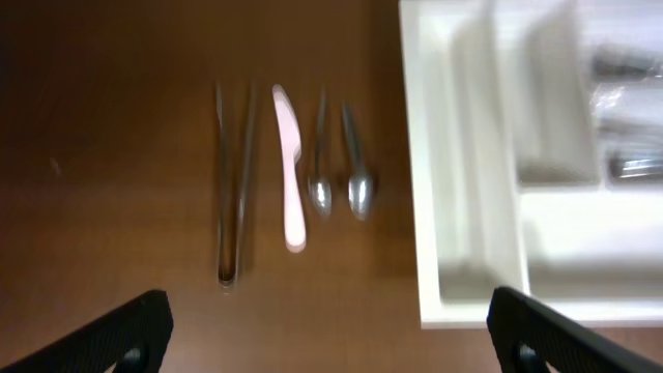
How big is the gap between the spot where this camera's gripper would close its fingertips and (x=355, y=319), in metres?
0.263

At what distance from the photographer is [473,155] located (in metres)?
0.365

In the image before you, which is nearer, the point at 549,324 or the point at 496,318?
the point at 549,324

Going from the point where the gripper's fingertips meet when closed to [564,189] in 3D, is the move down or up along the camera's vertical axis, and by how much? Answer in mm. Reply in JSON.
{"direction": "up", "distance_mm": 32}

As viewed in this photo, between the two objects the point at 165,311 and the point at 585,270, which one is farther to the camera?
the point at 585,270

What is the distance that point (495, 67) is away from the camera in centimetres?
33.6

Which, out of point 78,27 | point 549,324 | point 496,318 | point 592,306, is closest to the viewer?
point 549,324

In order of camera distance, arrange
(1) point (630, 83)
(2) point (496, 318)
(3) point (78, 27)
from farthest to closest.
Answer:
(3) point (78, 27) > (1) point (630, 83) > (2) point (496, 318)

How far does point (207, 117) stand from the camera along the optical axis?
0.391 meters

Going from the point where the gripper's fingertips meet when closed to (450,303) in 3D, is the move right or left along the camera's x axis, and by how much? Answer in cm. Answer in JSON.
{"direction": "right", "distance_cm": 10.3}

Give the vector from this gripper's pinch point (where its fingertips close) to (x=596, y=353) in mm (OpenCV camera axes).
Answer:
(48, -4, -36)

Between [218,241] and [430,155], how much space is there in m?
0.248

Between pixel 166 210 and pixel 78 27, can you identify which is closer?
pixel 166 210

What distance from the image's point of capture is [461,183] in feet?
1.180

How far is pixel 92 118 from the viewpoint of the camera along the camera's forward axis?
399mm

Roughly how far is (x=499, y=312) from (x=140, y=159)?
403mm

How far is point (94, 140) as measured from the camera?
393 mm

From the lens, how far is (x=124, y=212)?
37.2 centimetres

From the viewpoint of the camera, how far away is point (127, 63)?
411 mm

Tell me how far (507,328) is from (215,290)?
320mm

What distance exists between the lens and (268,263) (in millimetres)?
353

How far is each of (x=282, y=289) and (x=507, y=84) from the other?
336 millimetres

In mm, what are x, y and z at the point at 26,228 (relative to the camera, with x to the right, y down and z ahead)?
(-345, 46, 375)

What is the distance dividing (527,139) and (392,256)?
19.8cm

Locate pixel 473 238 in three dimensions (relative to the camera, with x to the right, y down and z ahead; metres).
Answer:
(0.146, 0.053, 0.347)

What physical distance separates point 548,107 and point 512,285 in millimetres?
203

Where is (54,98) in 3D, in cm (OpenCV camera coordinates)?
(-34.1, -10.8, 40.7)
